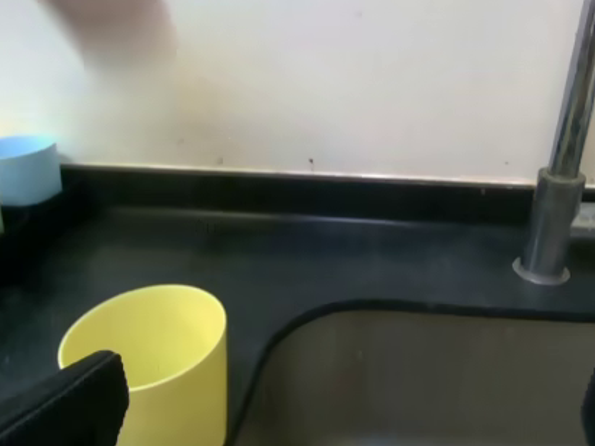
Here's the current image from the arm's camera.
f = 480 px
[request] I'm wondering how far the faucet at pixel (579, 131) is from the yellow cup at pixel (146, 369).
[A] 33.5 cm [B] 8.5 cm [C] 4.3 cm [D] 16.9 cm
[reply] [A]
[request] Which is the more faraway one, the yellow cup at pixel (146, 369) or the faucet at pixel (579, 131)?
[A] the faucet [B] the yellow cup
[reply] [A]
[request] Find the distance between pixel (380, 358) and the camera.
[A] 32.6 cm [B] 16.2 cm [C] 65.8 cm
[reply] [A]
